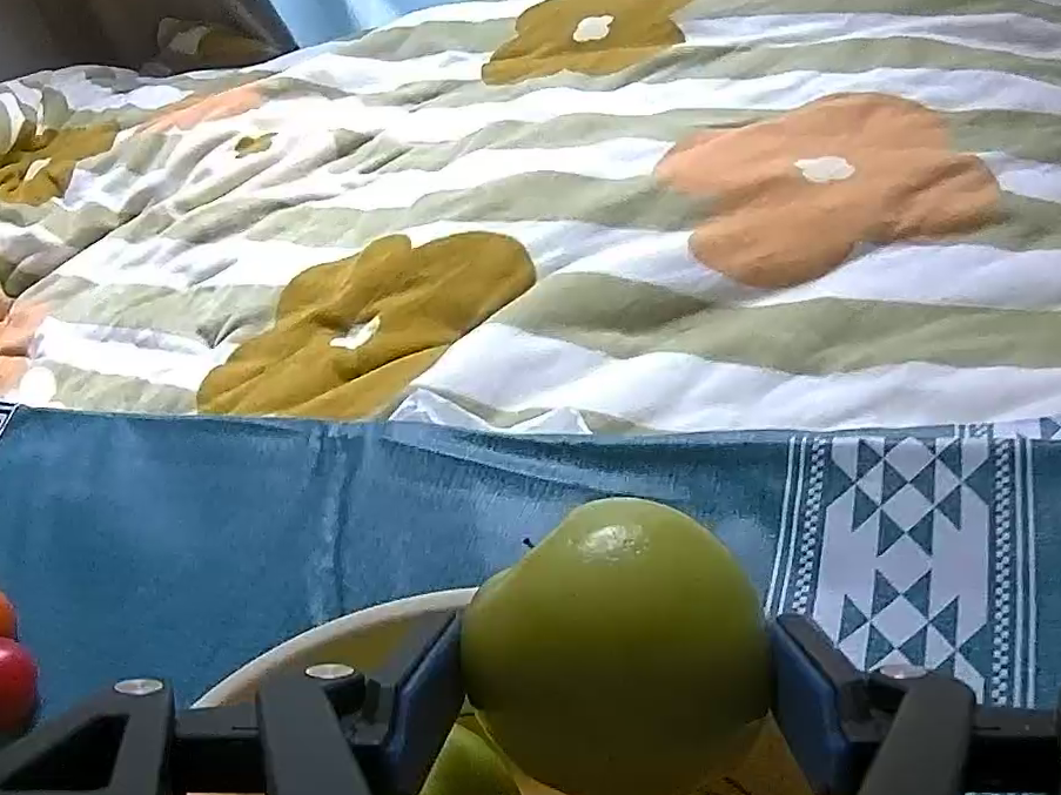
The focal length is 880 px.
breadth of the green apple @ x=612, y=658: 4.4 centimetres
camera depth of the green apple @ x=612, y=658: 11.5 centimetres
